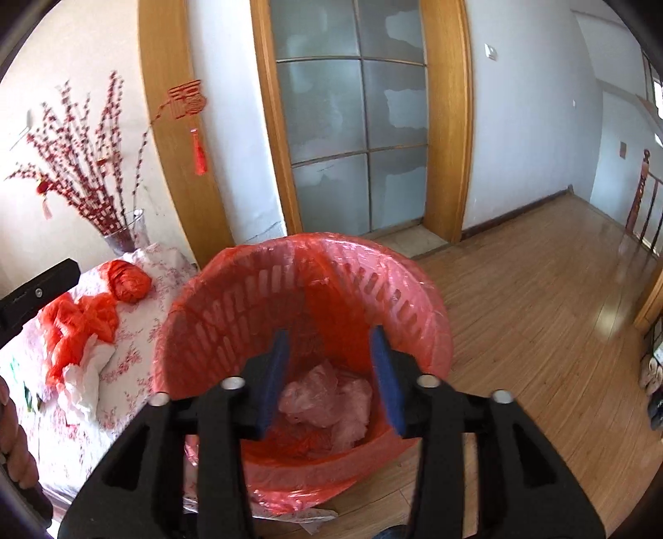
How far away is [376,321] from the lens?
0.337m

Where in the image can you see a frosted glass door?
[352, 140]

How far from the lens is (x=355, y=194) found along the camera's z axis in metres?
1.363

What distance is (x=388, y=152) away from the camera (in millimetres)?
1289

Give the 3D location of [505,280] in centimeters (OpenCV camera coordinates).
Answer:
(98.2, 6.4, 119.7)

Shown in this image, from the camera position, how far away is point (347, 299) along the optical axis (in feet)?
1.141

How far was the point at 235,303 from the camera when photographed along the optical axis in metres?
0.312

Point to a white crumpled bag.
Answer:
[84,381]

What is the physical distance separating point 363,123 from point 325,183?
0.376 m

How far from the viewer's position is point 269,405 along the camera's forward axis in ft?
0.240

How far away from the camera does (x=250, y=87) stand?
0.626 meters

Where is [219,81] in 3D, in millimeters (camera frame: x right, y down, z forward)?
(-341, -577, 574)

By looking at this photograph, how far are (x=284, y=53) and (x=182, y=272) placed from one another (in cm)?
104.4

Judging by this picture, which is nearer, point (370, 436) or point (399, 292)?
point (399, 292)

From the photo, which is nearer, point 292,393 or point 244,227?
point 292,393

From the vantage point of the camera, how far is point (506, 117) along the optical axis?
1104mm

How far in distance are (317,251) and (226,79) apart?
27.03 inches

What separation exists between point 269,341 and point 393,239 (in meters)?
1.328

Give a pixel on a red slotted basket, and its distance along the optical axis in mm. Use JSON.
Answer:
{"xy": [231, 307], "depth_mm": 307}

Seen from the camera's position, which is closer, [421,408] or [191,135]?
[421,408]
